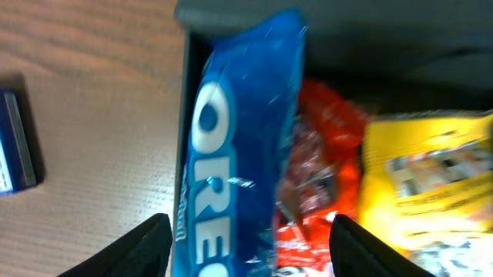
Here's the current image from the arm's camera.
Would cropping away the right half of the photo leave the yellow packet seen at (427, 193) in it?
no
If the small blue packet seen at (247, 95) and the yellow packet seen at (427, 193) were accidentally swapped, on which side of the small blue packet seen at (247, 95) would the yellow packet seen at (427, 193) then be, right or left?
left
